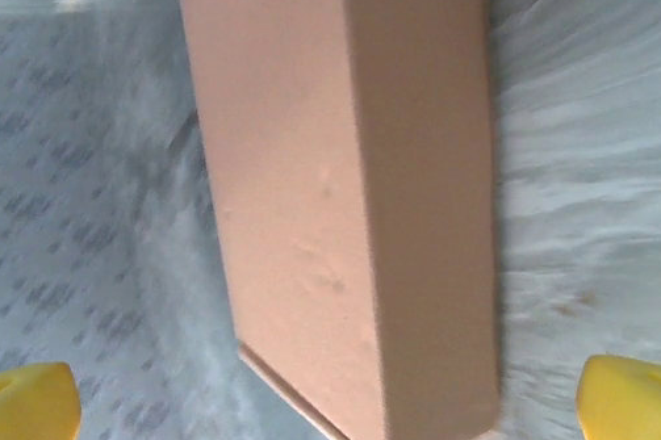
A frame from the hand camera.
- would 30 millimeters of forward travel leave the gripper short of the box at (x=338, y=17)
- yes
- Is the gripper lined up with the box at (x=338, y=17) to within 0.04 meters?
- no
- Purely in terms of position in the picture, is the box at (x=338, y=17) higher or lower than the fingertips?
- higher
